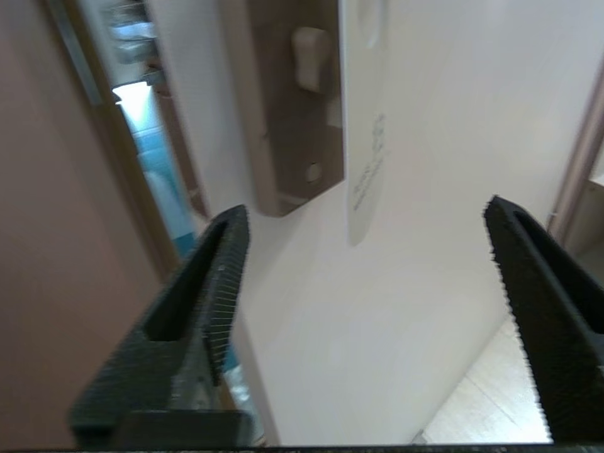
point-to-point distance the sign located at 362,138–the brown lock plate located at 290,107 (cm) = 5
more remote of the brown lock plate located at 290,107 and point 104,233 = point 104,233
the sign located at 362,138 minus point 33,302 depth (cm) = -28
